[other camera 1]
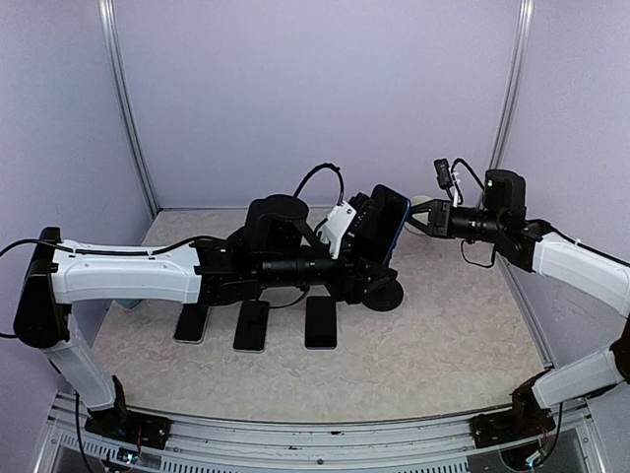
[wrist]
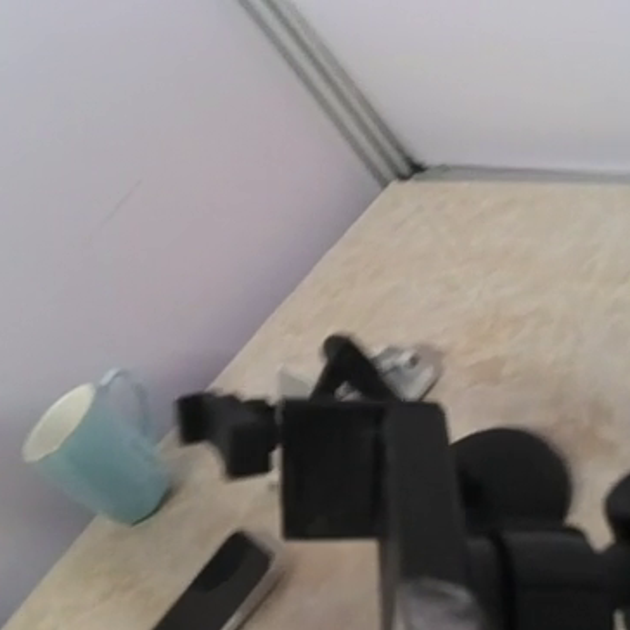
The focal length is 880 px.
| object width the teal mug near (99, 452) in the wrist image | 12.5 centimeters. |
